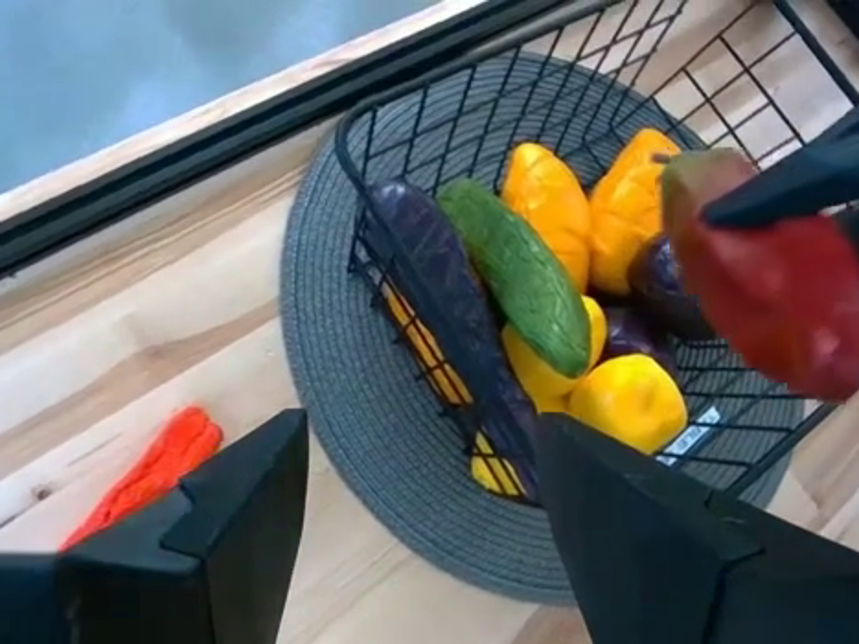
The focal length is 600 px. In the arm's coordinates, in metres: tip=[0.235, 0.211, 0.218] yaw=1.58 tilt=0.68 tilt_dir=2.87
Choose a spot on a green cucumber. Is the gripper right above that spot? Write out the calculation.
Green cucumber: pixel (519, 267)
Going straight down, the gripper lands at: (310, 493)
Offset right in the image ≈ 0.087 m
Offset up in the image ≈ 0.100 m
Image right, in the arm's axes = (cos(yaw), sin(yaw)) = (cos(1.58), sin(1.58)) = (-0.009, 1.000)
Image up, in the arm's axes = (-sin(yaw), cos(yaw)) = (-1.000, -0.009)
Move = offset right · image right + offset up · image up = 0.087 · (-0.009, 1.000) + 0.100 · (-1.000, -0.009) = (-0.101, 0.086) m
Goal = tip + move = (0.235, 0.211) + (-0.101, 0.086) = (0.134, 0.297) m
Distance to move = √((-0.101)² + 0.086²) = 0.133 m
Lined up (within 0.02 m)? 0.133 ≥ 0.02, so no
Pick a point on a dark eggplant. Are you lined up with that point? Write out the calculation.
Dark eggplant: pixel (663, 297)
Going straight down, the gripper lands at: (310, 493)
Offset right in the image ≈ 0.179 m
Offset up in the image ≈ 0.099 m
Image right, in the arm's axes = (cos(yaw), sin(yaw)) = (cos(1.58), sin(1.58)) = (-0.009, 1.000)
Image up, in the arm's axes = (-sin(yaw), cos(yaw)) = (-1.000, -0.009)
Move = offset right · image right + offset up · image up = 0.179 · (-0.009, 1.000) + 0.099 · (-1.000, -0.009) = (-0.101, 0.178) m
Goal = tip + move = (0.235, 0.211) + (-0.101, 0.178) = (0.134, 0.389) m
Distance to move = √((-0.101)² + 0.178²) = 0.205 m
Lined up (within 0.02 m)? 0.205 ≥ 0.02, so no
